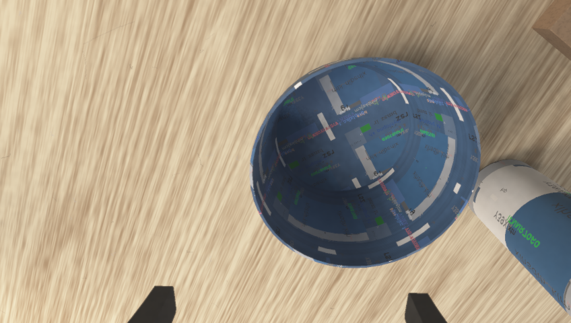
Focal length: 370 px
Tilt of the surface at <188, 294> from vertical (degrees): 90
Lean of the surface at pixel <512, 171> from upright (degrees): 0
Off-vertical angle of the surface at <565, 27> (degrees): 90
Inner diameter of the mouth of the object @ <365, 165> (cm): 12
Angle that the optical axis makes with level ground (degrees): 67
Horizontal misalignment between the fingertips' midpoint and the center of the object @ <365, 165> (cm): 5
